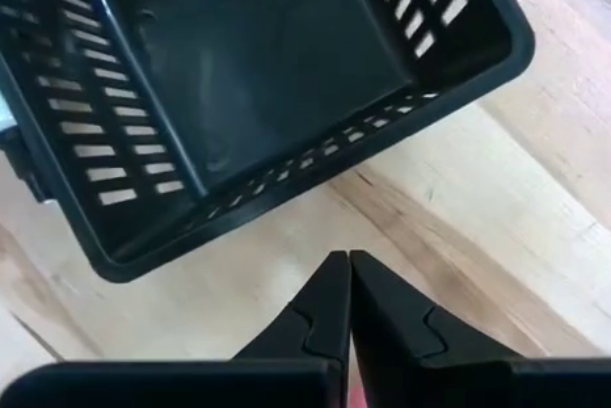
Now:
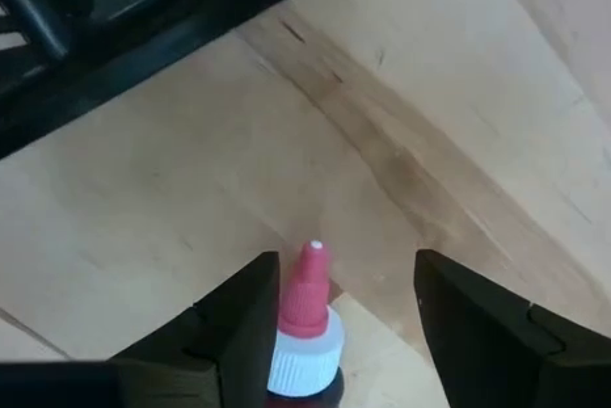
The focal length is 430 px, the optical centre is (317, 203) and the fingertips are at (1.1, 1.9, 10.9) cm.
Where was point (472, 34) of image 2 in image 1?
[498, 178]
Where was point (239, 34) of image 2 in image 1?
[327, 183]
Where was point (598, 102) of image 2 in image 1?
[610, 227]
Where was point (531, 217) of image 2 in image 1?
[568, 322]
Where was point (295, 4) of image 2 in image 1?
[368, 161]
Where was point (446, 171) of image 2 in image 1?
[491, 283]
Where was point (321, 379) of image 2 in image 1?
out of view
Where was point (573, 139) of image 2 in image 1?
[595, 257]
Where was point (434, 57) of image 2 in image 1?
[471, 194]
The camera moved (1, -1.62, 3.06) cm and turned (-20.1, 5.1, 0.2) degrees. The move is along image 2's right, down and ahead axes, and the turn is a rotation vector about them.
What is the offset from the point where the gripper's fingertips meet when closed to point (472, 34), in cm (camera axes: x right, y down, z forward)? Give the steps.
In image 1: (498, 178)
Lens distortion: small, but there's too little parallax to triangulate reliably
Depth ≈ 10.9 cm
Right of the camera = (x − centre x) × depth / focal length = (472 − 317) × 10.9 / 430 = 3.9 cm
Down from the camera = (y − centre y) × depth / focal length = (34 − 203) × 10.9 / 430 = -4.3 cm
From the fingertips = (right, down, depth) − fingertips = (3.9, -4.3, 10.9) − (1.1, 1.9, 10.9) = (2.8, -6.2, 0.0) cm
Between the fingers? no
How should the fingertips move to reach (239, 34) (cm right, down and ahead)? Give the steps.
In image 1: (327, 183)
Lens distortion: small
With the camera's turn undone = (327, 183) rotated by (20.1, -5.1, -0.2) degrees = (287, 22)
Disparity in x = 287 − 239 = 48 px
Pixels from centre = 287 − 317 = -30 px
Depth = (focal length × move right − pixels from centre × move ahead) / disparity = (430 × 1 − (-30) × 3.06) / 48 = (430 − (-91.8)) / 48 = 521.8 / 48 = 10.9 cm
Right of the camera = (x − centre x) × depth / focal length = (239 − 317) × 10.9 / 430 = -2.0 cm
Down from the camera = (y − centre y) × depth / focal length = (34 − 203) × 10.9 / 430 = -4.3 cm
From the fingertips = (right, down, depth) − fingertips = (-2.0, -4.3, 10.9) − (1.1, 1.9, 10.9) = (-3.1, -6.2, 0.0) cm
Between the fingers? no
